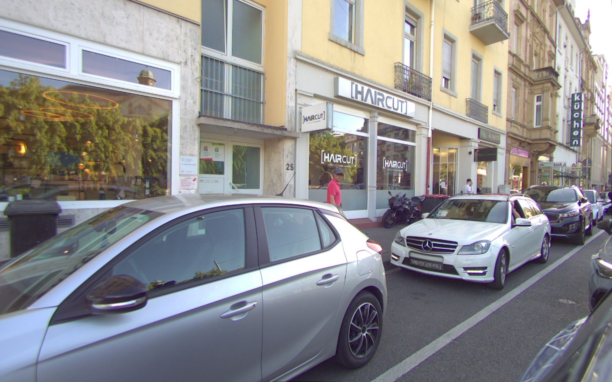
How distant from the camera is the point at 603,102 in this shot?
44.7m

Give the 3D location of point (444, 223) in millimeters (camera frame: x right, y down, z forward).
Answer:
(2477, 607, 5488)

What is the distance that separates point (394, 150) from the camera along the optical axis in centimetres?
1474

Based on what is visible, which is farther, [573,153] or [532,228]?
[573,153]

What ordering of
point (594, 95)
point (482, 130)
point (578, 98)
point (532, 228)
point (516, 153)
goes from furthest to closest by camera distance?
point (594, 95)
point (578, 98)
point (516, 153)
point (482, 130)
point (532, 228)

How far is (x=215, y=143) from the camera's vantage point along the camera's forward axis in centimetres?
745

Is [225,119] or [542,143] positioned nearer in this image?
[225,119]

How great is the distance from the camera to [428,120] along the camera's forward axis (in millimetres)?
12156

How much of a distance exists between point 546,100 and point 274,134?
2152 centimetres

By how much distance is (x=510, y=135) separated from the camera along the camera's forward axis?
18176 mm

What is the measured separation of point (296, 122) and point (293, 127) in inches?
8.5

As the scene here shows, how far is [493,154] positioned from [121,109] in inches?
607

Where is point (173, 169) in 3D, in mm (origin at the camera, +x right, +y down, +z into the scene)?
(-2434, -326, 5983)

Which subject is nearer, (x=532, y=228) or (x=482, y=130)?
(x=532, y=228)

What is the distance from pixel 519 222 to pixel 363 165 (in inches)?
198

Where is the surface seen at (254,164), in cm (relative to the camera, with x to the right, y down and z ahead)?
(-131, -61, 874)

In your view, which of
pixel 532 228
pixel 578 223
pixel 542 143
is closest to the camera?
pixel 532 228

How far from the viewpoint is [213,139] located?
7405 millimetres

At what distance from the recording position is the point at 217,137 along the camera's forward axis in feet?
24.4

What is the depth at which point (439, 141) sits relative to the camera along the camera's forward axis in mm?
15430

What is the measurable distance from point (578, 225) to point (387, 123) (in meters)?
6.66

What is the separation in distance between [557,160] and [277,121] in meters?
28.2

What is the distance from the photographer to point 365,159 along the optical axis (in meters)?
10.3
